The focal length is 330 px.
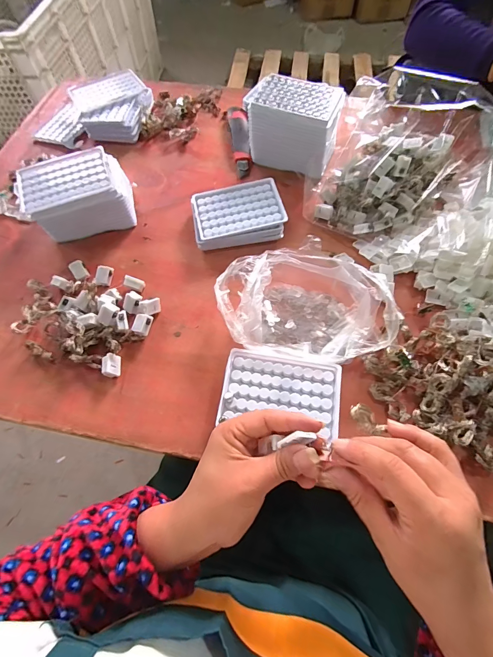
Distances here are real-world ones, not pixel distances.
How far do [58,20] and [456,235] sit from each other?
1.172 m

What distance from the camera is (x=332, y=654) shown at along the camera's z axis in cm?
24.5

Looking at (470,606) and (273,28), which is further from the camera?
(273,28)

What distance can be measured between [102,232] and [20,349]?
0.215m

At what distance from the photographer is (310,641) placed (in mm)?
255

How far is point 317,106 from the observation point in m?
0.504

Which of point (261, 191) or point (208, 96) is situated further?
point (208, 96)

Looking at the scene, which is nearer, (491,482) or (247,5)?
(491,482)

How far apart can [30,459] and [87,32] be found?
4.208 feet

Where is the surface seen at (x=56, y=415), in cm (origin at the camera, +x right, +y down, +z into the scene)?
(-22.9, 10.5, 40.1)

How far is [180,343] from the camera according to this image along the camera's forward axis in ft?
1.439

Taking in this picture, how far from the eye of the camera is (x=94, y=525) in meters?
0.281

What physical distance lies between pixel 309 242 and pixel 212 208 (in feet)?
0.560

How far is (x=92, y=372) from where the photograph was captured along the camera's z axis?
0.421 metres

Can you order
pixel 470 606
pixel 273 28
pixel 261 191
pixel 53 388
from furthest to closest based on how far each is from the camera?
pixel 273 28, pixel 261 191, pixel 53 388, pixel 470 606

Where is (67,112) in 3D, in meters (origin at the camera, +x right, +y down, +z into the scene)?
(-0.352, -0.426, 0.654)

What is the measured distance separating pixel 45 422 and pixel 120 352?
116 millimetres

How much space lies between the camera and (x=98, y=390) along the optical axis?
0.410 m

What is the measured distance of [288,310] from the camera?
45.6 centimetres

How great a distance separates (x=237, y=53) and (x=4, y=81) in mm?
1065

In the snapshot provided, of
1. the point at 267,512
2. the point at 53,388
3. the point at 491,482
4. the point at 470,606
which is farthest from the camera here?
the point at 267,512

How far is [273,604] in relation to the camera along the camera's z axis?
29.2cm

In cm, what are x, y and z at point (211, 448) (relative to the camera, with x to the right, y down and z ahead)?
(-2.8, 9.7, 26.9)
